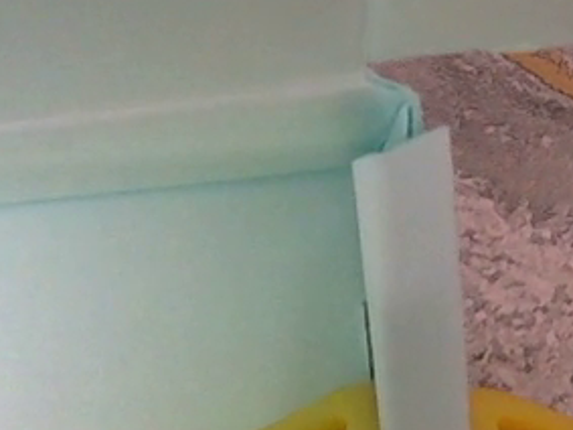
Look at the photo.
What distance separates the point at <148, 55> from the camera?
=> about 10.6 cm
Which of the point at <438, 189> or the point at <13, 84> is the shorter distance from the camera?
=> the point at <438, 189>
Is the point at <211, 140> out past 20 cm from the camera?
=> no
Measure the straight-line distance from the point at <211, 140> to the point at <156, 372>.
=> about 3.1 cm
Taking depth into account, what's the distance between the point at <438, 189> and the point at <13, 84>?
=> about 6.7 cm
